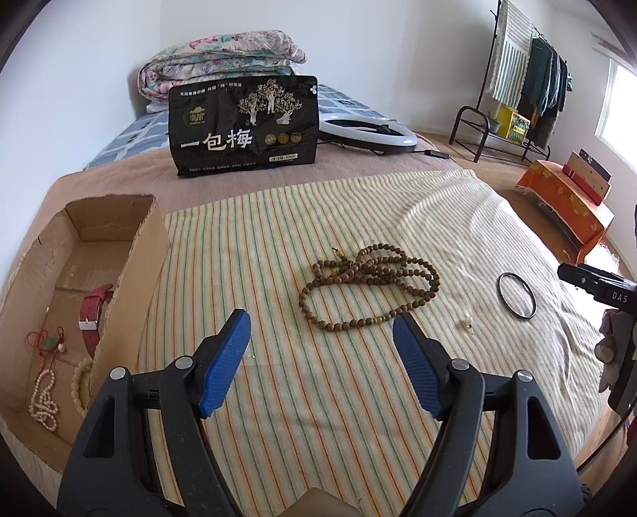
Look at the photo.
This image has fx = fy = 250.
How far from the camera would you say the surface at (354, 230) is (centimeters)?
27.4 centimeters
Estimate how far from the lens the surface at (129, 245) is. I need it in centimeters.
22.1 centimeters
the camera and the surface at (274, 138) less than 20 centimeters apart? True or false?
false
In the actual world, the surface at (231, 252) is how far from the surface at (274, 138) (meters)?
0.204 meters
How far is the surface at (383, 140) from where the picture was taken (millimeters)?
429 millimeters
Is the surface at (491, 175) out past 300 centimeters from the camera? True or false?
false
